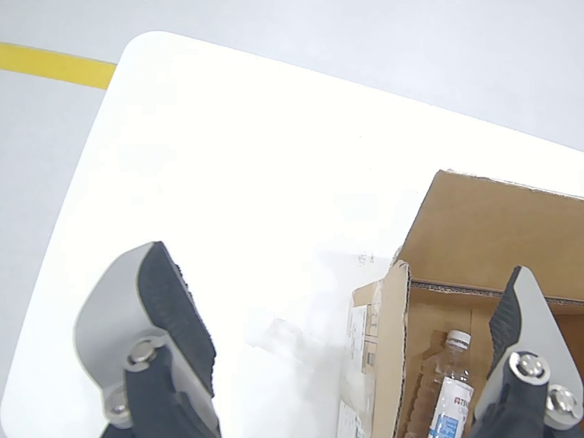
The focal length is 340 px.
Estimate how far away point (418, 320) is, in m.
0.477
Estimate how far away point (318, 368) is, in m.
0.445
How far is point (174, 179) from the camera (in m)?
0.452
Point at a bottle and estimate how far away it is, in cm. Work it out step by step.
Pixel: (443, 395)
Endpoints: (418, 389), (468, 402)
Size in the image = √((468 − 418)² + (402 − 389)²) = 52 px
Actual size ≈ 6.3 cm
Distance from the camera = focal length × actual size / size in the image = 340 × 6.3 / 52 = 41.2 cm
